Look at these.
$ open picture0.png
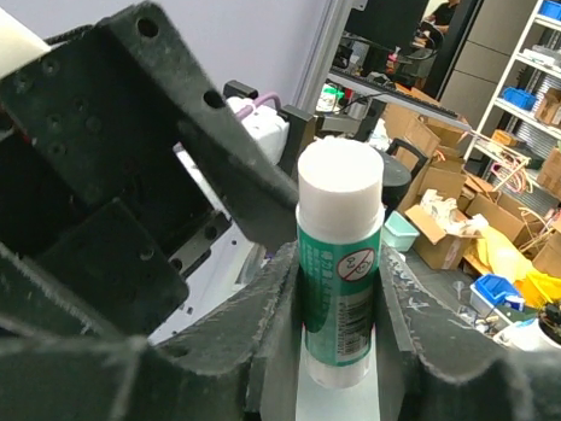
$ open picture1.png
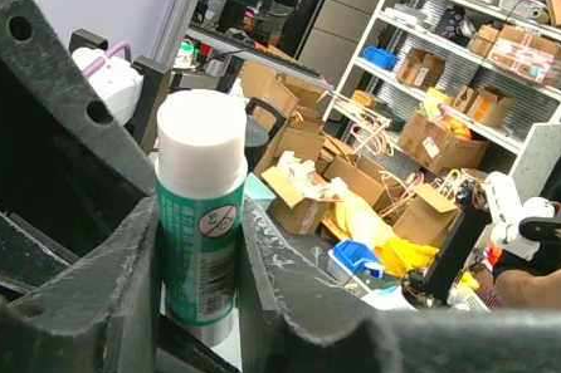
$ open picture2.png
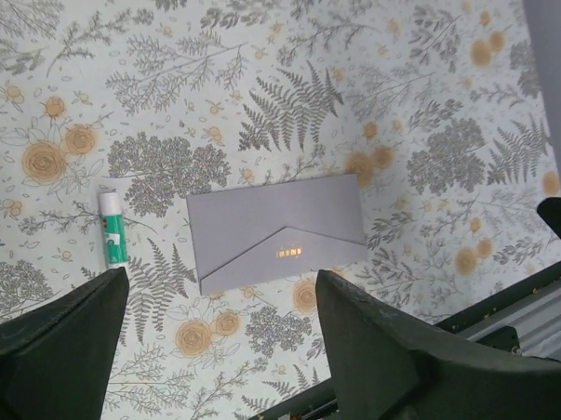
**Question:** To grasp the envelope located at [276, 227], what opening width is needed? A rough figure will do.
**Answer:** 0.11 m

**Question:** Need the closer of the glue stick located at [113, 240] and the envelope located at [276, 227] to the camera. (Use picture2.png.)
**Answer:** the glue stick

